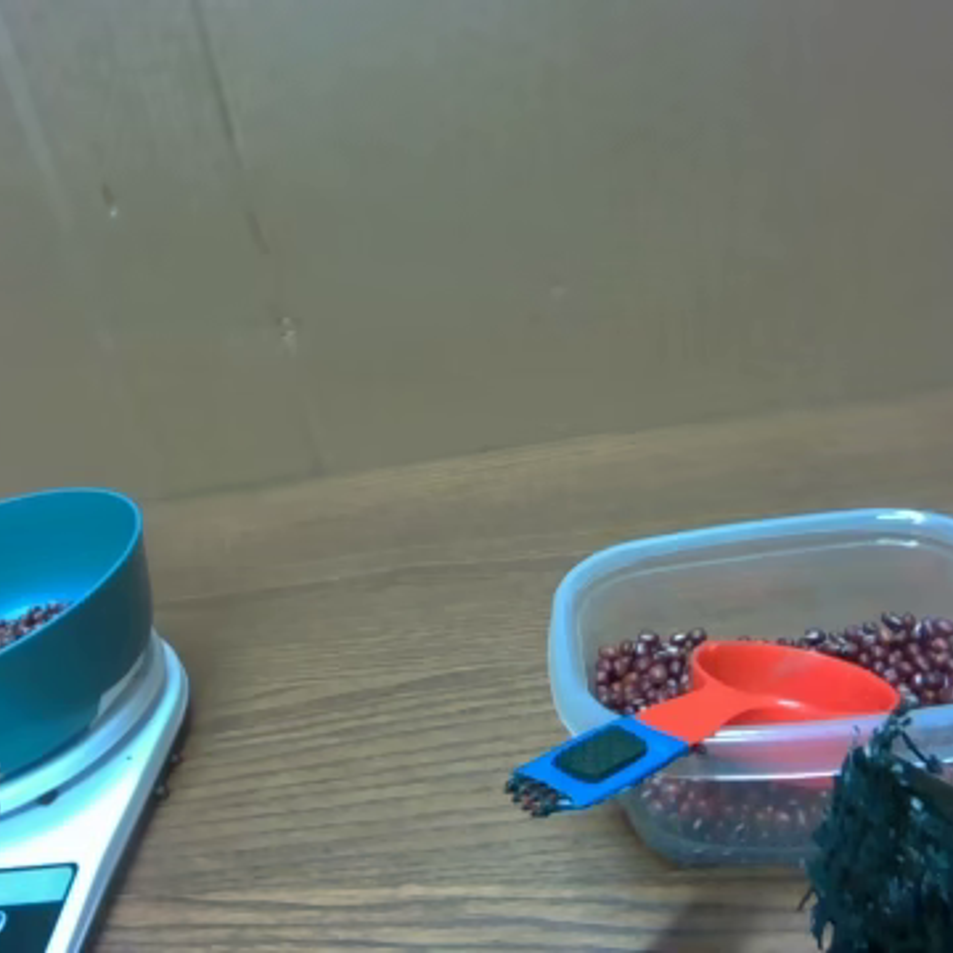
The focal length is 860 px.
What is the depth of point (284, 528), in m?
0.59
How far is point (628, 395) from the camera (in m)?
0.60
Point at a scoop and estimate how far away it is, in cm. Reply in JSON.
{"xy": [803, 676], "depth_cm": 30.4}
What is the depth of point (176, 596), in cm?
53.6
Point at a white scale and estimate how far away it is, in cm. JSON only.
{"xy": [72, 806], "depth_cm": 34.8}
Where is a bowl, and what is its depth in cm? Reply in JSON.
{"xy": [43, 546], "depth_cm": 44.8}
